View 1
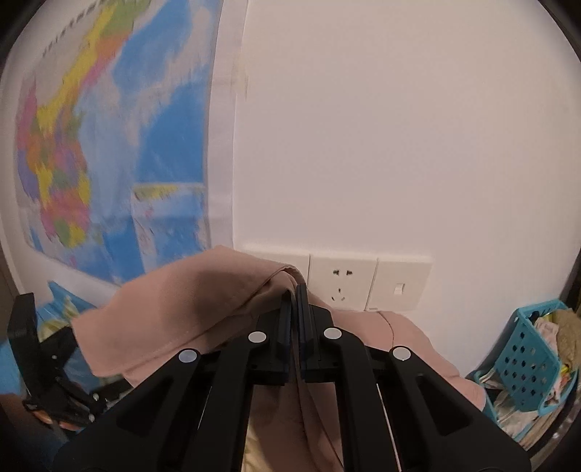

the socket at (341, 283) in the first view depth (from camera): 27 cm
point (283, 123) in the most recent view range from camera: 22 cm
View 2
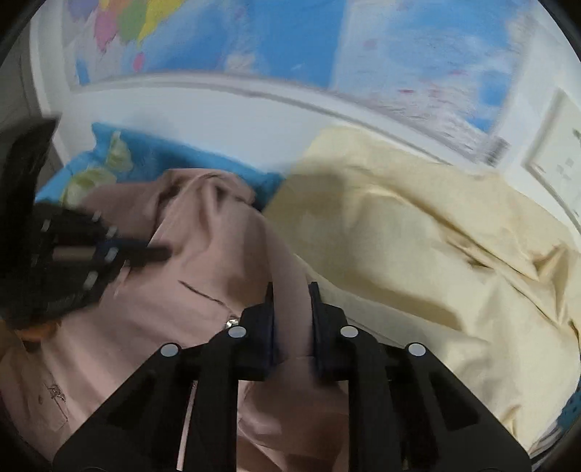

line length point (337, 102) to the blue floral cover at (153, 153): 31 cm
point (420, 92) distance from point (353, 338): 16 cm
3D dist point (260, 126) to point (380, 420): 24 cm
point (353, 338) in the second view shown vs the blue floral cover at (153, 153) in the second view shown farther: The blue floral cover at (153, 153) in the second view shown
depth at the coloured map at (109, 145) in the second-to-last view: 24 cm
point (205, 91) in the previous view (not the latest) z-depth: 21 cm
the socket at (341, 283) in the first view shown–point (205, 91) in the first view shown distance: 29 cm
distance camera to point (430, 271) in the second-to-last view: 26 cm
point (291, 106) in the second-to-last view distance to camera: 22 cm
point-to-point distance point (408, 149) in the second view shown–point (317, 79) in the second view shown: 9 cm
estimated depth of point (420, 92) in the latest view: 11 cm
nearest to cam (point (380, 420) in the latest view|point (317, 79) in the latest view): Point (380, 420) in the latest view
